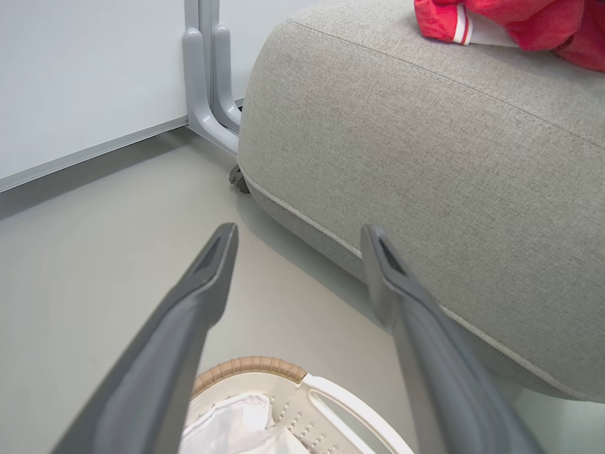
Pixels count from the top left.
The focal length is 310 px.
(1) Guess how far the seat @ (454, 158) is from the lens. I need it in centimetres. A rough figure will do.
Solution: 27 centimetres.
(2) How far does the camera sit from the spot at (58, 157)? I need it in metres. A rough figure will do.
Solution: 0.44 metres.
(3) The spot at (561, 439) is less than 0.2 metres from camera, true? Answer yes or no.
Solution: No.
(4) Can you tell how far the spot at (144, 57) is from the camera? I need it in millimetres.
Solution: 464 millimetres.
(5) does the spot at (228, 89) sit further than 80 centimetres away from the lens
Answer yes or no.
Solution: No.
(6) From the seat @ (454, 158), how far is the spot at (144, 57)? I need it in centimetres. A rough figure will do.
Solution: 48 centimetres.
